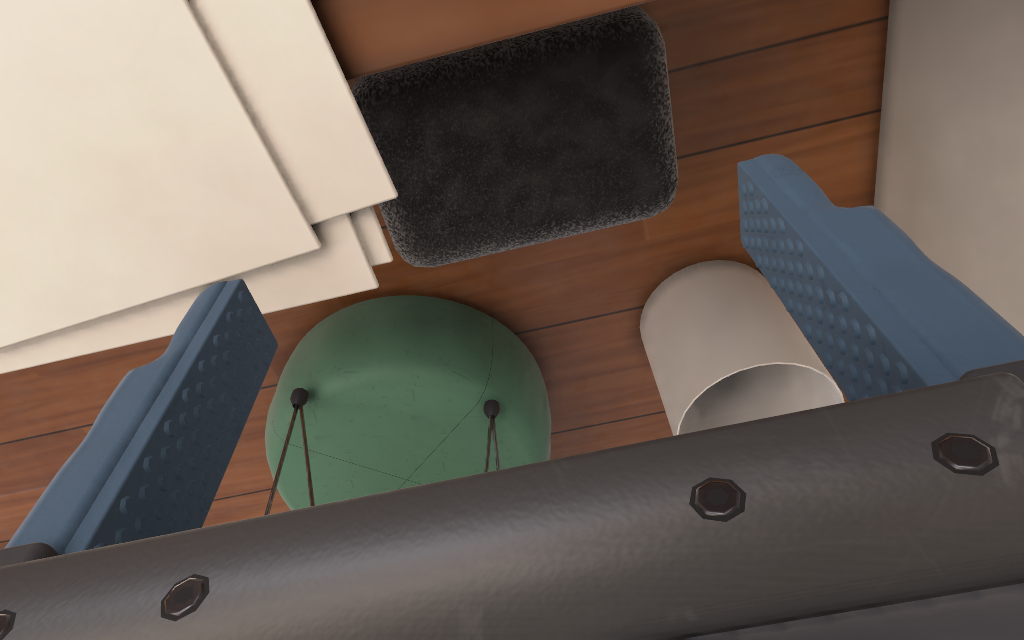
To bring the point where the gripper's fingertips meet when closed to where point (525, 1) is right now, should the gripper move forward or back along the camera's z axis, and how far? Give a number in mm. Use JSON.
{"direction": "forward", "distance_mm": 96}

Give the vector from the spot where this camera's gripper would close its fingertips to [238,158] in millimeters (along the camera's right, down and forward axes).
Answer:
(-104, -50, 114)

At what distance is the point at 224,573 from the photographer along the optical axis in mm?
65

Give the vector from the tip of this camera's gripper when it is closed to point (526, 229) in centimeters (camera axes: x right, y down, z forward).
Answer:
(2.5, -11.1, 77.4)

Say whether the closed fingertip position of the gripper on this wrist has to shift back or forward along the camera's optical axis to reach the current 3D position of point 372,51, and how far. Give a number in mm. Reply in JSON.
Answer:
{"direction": "forward", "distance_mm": 104}

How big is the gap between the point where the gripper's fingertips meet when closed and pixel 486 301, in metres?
1.100

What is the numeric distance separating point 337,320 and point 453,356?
0.777ft

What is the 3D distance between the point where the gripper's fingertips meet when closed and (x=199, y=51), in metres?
0.164

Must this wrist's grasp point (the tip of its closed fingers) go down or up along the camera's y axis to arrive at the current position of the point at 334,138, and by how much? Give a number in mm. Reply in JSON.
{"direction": "up", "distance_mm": 58}

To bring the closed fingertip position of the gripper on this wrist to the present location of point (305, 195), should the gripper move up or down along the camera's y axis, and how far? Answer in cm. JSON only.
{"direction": "up", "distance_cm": 3.8}

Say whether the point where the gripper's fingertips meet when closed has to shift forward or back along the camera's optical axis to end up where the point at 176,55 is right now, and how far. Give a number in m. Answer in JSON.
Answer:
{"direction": "forward", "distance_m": 0.091}

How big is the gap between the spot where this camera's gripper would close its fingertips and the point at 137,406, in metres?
0.076

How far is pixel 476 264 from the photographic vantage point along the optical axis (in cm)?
120.6

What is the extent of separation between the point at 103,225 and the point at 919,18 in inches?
40.69

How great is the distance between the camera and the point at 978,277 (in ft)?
2.977

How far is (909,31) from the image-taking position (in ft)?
3.099

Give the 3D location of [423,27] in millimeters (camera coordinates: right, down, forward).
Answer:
(-33, -110, 252)

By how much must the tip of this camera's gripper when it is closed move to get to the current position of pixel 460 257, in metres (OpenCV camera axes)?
(-0.069, -0.076, 0.808)

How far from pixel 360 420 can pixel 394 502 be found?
1.088 m

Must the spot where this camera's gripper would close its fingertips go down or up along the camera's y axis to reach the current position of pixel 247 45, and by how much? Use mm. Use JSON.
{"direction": "up", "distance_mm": 87}
